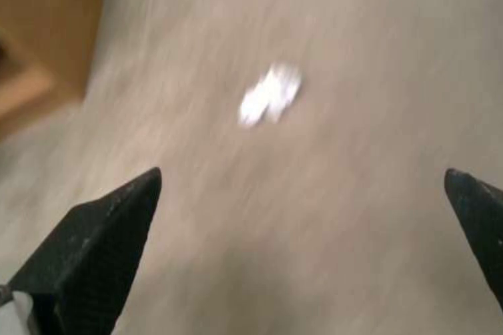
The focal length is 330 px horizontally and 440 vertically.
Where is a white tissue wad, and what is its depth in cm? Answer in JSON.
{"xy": [270, 93], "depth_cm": 62.0}
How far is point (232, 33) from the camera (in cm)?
73.1
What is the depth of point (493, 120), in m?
0.459
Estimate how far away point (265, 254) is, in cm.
52.0
